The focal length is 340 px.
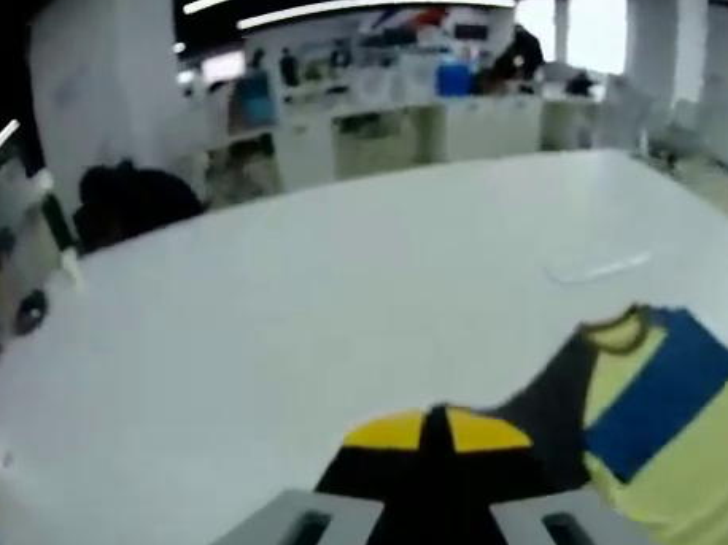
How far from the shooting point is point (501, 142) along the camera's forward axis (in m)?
2.199

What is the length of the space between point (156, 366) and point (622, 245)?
91.6 cm

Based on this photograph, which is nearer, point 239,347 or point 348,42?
point 239,347

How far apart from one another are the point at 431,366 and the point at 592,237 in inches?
17.81

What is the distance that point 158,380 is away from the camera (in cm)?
46.8

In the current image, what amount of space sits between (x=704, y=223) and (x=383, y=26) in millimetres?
6074

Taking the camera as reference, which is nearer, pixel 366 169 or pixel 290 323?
pixel 290 323

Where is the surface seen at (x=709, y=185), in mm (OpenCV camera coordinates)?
(3439, -932, 1976)

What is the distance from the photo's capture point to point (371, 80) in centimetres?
198.2

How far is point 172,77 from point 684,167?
503.7 cm

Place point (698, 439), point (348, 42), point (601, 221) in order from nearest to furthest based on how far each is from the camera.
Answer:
point (698, 439) < point (601, 221) < point (348, 42)

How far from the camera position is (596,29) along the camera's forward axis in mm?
3170

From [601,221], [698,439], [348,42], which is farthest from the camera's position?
[348,42]

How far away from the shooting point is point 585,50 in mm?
3561

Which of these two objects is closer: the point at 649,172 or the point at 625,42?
the point at 649,172

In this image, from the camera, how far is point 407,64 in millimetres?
1998

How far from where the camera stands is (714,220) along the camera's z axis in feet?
1.775

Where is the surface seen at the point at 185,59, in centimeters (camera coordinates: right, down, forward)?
(-336.0, -359.6, 444.3)

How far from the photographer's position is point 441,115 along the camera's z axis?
7.080 ft

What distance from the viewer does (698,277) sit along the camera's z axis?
0.412 metres

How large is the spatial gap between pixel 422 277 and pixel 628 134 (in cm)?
256.9

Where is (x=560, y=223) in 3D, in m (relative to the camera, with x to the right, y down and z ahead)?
(0.419, -0.109, 0.635)

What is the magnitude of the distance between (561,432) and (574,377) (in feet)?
0.273
